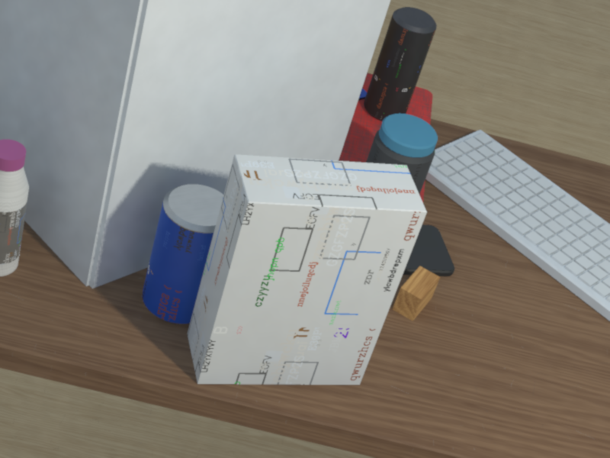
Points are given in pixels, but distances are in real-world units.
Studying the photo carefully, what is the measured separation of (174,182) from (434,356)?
0.305 meters

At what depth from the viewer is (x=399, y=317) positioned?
1313 mm

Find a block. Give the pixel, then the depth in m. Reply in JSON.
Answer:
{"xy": [415, 293], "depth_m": 1.300}

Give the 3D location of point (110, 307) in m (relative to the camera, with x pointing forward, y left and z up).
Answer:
(1.224, 0.182, -0.073)

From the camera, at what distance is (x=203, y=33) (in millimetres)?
1116

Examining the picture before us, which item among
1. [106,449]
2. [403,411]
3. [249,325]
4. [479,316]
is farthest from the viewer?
[106,449]

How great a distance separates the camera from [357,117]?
5.160 feet

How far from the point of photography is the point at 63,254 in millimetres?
1250

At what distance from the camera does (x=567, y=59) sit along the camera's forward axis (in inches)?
144.19

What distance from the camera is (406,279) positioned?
1361 mm

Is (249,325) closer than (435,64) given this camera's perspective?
Yes

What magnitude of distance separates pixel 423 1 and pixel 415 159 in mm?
2406

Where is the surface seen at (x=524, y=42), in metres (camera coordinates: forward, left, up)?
(3.677, -0.616, 0.522)

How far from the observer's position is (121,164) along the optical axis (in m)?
1.150

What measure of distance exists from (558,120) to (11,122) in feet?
7.692

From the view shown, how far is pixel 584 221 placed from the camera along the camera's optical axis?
4.890 feet

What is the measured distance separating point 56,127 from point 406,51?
48.2cm

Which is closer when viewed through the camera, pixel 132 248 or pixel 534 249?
pixel 132 248
